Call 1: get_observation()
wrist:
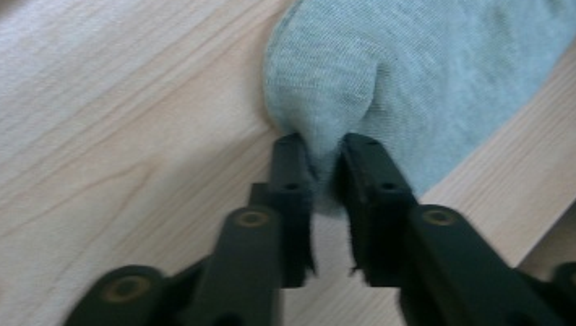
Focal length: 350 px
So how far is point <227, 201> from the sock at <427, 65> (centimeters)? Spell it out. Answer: seven centimetres
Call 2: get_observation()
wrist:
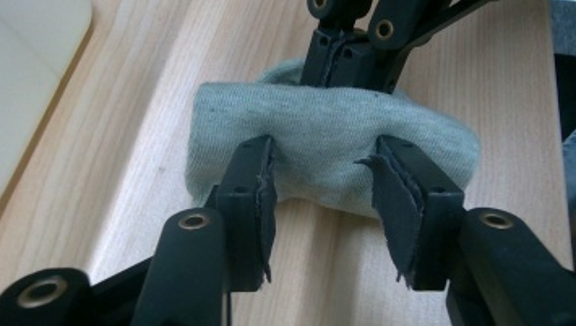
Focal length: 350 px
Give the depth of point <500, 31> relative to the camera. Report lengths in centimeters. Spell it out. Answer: sixteen centimetres
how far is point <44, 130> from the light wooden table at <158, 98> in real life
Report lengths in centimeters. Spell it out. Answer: five centimetres
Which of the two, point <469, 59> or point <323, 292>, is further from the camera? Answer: point <469, 59>
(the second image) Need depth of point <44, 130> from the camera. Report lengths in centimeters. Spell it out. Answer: sixteen centimetres
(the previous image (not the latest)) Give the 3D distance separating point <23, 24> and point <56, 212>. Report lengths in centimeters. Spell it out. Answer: five centimetres
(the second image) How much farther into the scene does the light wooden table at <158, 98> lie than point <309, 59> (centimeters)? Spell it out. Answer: five centimetres
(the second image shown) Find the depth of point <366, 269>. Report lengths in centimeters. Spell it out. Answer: thirteen centimetres
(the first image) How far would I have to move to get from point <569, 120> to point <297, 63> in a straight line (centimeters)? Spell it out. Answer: thirteen centimetres
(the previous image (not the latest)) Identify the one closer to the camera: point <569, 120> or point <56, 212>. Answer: point <56, 212>
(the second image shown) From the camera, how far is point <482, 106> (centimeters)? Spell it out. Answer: fifteen centimetres
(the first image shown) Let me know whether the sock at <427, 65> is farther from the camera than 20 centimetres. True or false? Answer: false
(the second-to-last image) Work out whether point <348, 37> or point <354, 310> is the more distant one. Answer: point <354, 310>
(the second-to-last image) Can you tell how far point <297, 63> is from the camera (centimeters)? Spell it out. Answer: nine centimetres
